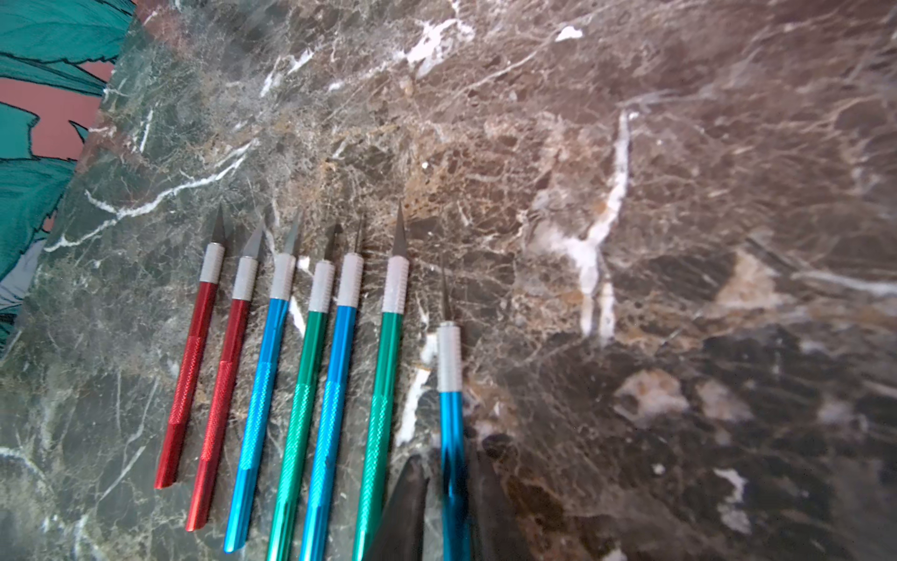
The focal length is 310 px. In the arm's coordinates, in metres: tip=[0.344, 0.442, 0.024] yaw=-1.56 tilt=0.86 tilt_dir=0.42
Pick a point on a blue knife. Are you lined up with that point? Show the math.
Blue knife: at (449, 417)
Going straight down, the gripper lands at: (449, 466)
Gap right in the picture ~ 0.000 m
Gap up in the picture ~ 0.013 m
Picture right, in the arm's axes = (cos(yaw), sin(yaw)) = (cos(-1.56), sin(-1.56)) = (0.011, -1.000)
Picture up, in the arm's axes = (-sin(yaw), cos(yaw)) = (1.000, 0.011)
Move = gap right * picture right + gap up * picture up = 0.000 * (0.011, -1.000) + 0.013 * (1.000, 0.011) = (0.013, 0.000) m
New position = tip + move = (0.344, 0.442) + (0.013, 0.000) = (0.357, 0.442) m
Length of the move = sqrt(0.013**2 + 0.000**2) = 0.013 m
Lined up (within 0.02 m)? 0.013 < 0.02, so yes
